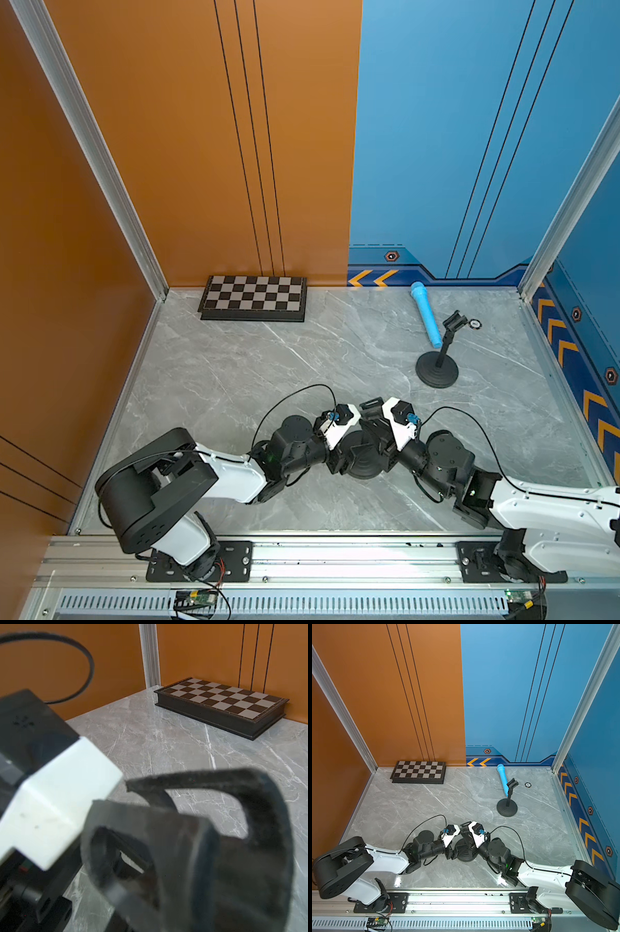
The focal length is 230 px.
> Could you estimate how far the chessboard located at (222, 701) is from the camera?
55.5 centimeters
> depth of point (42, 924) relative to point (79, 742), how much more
7.1 centimeters
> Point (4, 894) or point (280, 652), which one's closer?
point (4, 894)
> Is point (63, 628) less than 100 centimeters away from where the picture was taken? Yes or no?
yes
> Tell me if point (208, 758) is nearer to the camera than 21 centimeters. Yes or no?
no
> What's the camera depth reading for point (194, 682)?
67.4 centimeters
